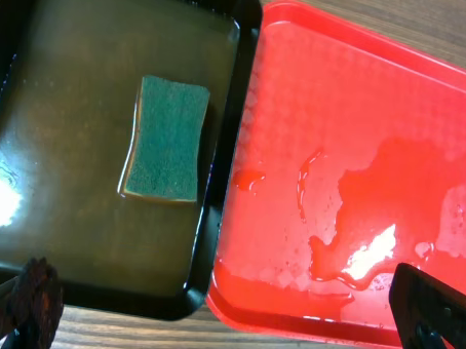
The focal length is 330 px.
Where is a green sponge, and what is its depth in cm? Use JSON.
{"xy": [159, 175], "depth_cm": 24.4}
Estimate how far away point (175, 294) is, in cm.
26.1
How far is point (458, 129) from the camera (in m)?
0.372
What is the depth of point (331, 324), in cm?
29.4
